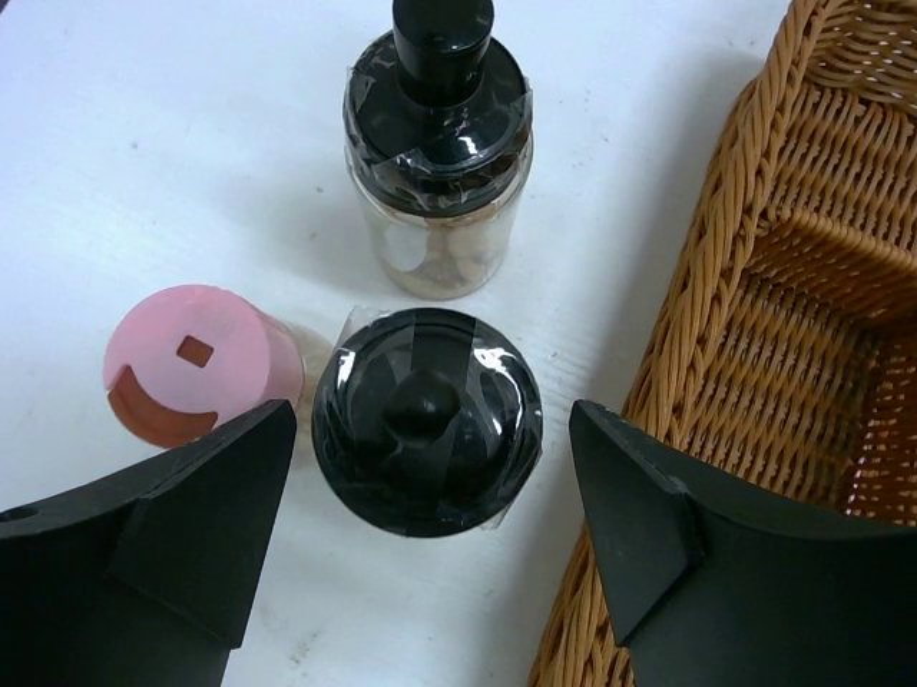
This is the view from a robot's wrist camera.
Query: how far do I still have to push forward to be even with the pink-capped bottle seen at (194, 365)
Result: About 0.4 inches.
Query: sideways offset the pink-capped bottle seen at (194, 365) vs gripper
Result: Left: 2.5 inches.
Query: how far from the black-capped bottle seen at (424, 465) are the gripper tips right now
Result: About 0.6 inches.
